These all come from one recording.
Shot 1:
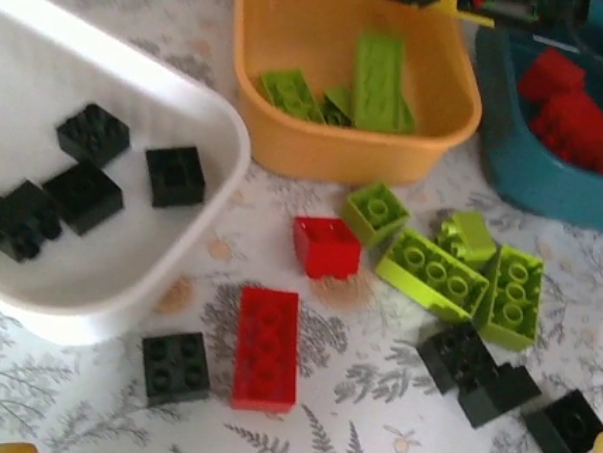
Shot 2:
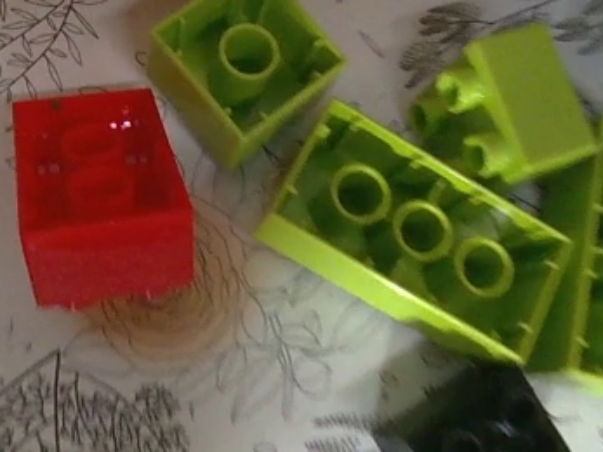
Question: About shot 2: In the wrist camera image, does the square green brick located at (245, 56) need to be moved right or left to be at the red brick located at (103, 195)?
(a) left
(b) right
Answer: a

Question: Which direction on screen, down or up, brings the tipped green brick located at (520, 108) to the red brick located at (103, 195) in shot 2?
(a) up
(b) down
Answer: b

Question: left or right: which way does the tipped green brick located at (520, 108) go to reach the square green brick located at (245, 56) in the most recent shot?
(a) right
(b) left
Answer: b

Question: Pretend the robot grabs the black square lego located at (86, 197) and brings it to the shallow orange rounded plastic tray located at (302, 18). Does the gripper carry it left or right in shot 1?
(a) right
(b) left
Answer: a

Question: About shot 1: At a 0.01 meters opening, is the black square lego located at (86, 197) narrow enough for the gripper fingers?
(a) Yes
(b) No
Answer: b

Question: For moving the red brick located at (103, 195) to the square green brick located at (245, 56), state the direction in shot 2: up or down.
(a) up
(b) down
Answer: a

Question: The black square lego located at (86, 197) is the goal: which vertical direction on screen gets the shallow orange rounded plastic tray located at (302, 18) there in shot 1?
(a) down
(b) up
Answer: a

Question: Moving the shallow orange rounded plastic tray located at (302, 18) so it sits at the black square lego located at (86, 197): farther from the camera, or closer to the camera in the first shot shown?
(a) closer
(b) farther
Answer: a

